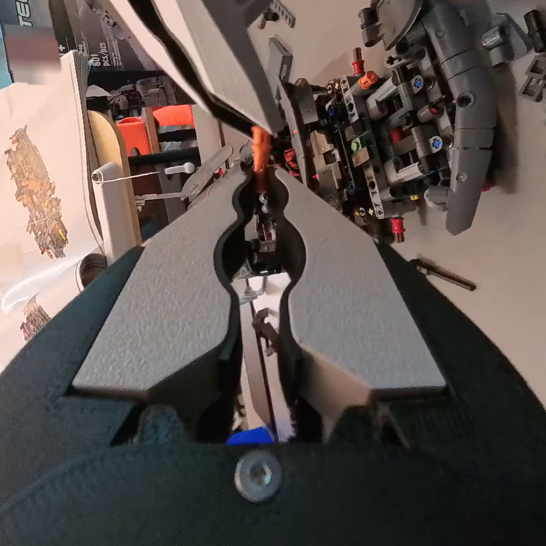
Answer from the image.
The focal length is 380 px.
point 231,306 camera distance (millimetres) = 80
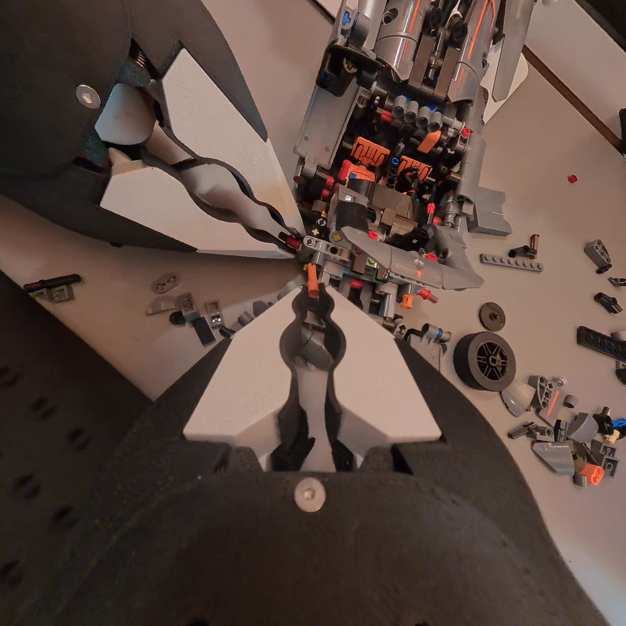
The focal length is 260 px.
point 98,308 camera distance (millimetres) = 151
